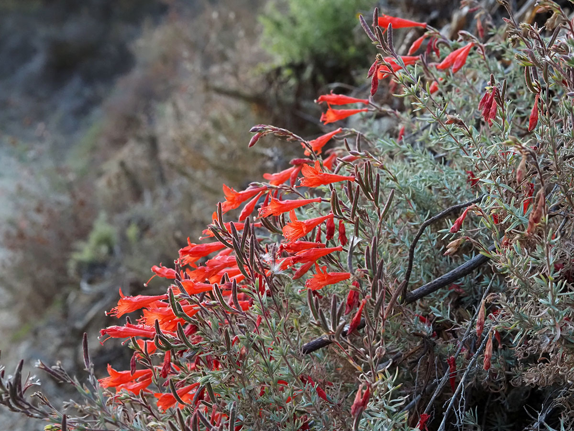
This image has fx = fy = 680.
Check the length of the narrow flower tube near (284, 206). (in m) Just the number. 0.034
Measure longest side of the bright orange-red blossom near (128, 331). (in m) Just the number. 0.040
